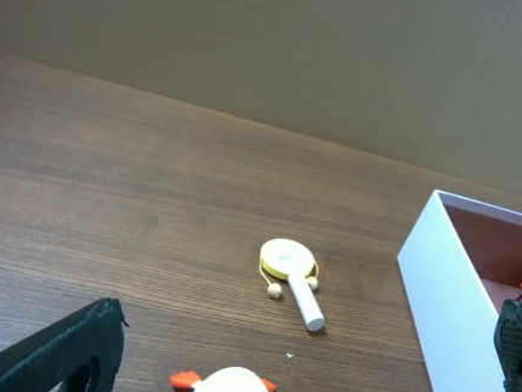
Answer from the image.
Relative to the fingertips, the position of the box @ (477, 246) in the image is higher.
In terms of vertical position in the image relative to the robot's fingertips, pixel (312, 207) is further up.
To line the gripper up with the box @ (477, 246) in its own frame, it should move 16.8 centimeters to the right and 16.3 centimeters down.
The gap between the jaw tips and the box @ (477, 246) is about 34.8 centimeters.
